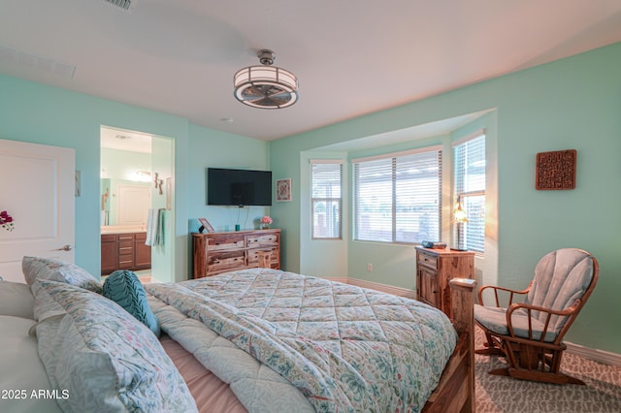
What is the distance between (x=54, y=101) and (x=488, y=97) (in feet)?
15.4

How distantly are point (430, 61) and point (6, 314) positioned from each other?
318 cm

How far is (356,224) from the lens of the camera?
4840 mm

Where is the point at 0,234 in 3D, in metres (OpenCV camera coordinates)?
(-2.89, 0.26, 2.58)

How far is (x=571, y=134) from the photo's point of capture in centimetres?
246

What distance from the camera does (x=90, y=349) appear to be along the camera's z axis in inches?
22.5

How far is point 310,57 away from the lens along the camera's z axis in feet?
8.13

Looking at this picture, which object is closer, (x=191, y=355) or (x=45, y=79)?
(x=191, y=355)

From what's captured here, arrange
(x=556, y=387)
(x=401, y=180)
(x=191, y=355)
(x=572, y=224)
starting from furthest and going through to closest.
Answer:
(x=401, y=180), (x=572, y=224), (x=556, y=387), (x=191, y=355)

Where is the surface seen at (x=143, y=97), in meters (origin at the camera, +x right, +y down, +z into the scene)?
(-2.00, -1.31, 3.30)

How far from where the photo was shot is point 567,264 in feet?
7.24

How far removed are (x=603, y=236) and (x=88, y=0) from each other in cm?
425

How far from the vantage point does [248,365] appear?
0.98 metres

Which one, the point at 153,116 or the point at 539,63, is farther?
the point at 153,116

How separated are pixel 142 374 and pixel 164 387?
0.31ft

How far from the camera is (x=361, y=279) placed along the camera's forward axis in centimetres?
466

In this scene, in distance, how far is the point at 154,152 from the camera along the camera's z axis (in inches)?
188

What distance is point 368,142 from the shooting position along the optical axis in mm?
4336

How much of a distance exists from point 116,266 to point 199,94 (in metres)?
4.25

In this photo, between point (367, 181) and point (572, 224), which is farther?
point (367, 181)

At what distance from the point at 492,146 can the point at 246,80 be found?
2595mm

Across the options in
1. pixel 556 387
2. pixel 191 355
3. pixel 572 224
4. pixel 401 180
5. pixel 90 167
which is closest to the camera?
pixel 191 355

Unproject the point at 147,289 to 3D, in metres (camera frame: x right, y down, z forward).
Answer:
(-1.12, 0.57, 1.91)
